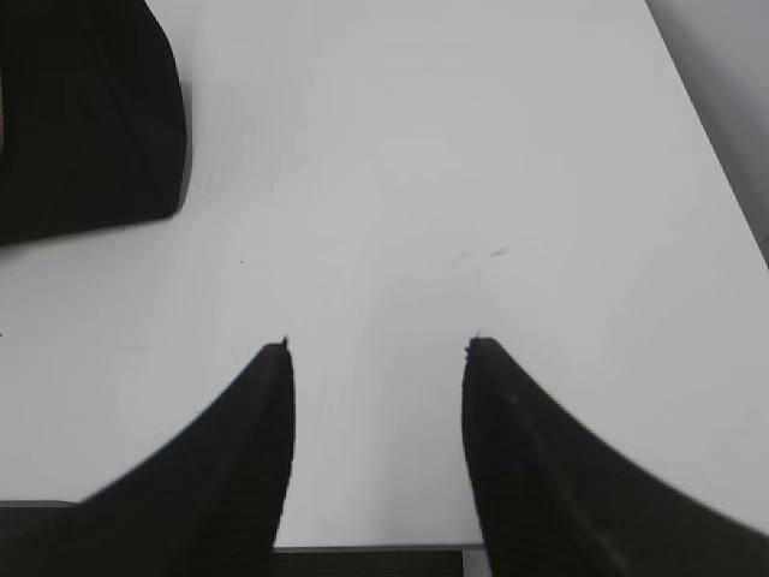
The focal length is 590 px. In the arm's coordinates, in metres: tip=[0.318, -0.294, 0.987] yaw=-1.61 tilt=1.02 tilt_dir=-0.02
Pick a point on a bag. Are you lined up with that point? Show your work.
Bag: at (84, 108)
Where the gripper would land if lowered vertically: (387, 553)
Offset right in the image ≈ -0.166 m
Offset up in the image ≈ 0.218 m
Image right, in the arm's axes = (cos(yaw), sin(yaw)) = (cos(-1.61), sin(-1.61)) = (-0.039, -0.999)
Image up, in the arm's axes = (-sin(yaw), cos(yaw)) = (0.999, -0.039)
Move = offset right × image right + offset up × image up = -0.166 × (-0.039, -0.999) + 0.218 × (0.999, -0.039) = (0.224, 0.157) m
New position = tip + move = (0.318, -0.294) + (0.224, 0.157) = (0.542, -0.137) m
Length of the move = √(0.224² + 0.157²) = 0.274 m
Lined up (within 0.02 m)? 0.274 ≥ 0.02, so no
